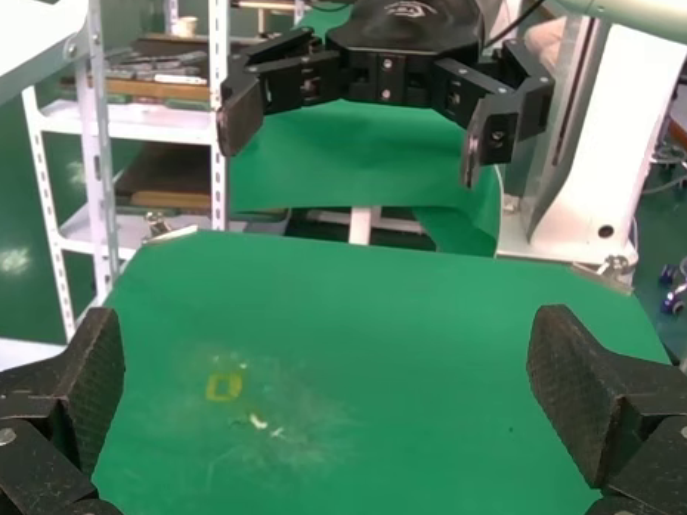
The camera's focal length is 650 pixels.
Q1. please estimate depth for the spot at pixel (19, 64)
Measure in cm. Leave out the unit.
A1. 52.5

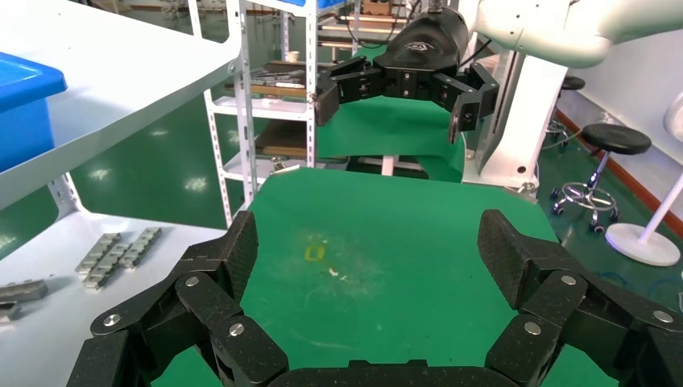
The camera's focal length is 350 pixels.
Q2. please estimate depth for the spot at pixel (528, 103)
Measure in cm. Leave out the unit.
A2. 271.4

